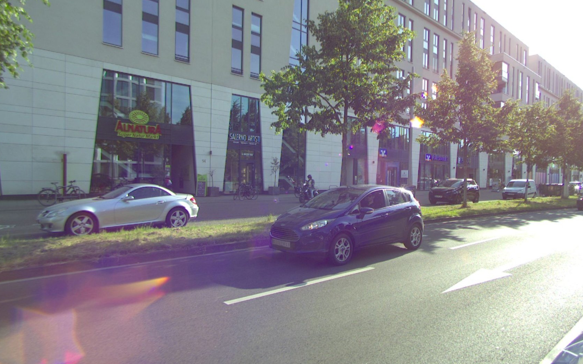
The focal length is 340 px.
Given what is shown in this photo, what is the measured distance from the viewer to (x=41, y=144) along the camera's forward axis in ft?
56.7

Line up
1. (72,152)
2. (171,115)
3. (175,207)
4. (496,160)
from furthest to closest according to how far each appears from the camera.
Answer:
(496,160) → (171,115) → (72,152) → (175,207)

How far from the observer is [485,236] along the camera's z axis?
9.65 metres

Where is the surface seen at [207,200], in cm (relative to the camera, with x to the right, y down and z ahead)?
(-475, 98, 1956)

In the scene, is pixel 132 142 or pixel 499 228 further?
pixel 132 142

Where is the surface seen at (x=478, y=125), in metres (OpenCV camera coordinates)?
(9.96, -2.88, 18.11)

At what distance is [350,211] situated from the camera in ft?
21.6

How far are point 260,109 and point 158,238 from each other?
1908 cm

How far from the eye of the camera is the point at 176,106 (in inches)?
855

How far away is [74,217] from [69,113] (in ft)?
39.9

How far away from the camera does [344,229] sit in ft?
21.0

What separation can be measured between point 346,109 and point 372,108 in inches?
42.1

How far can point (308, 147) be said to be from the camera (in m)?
28.5

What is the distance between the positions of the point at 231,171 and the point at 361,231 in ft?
80.8

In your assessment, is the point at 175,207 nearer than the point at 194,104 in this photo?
Yes

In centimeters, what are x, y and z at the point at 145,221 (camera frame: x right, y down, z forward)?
(-404, 105, 958)

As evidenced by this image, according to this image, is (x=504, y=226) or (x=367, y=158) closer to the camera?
(x=504, y=226)

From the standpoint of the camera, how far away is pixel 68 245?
6854 mm

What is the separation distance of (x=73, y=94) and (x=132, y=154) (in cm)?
570

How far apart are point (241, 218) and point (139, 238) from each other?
18.5 feet

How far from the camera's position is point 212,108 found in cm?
2297

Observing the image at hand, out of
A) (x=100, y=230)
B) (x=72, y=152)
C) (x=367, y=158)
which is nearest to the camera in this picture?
(x=100, y=230)

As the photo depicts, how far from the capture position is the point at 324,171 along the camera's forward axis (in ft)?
97.5
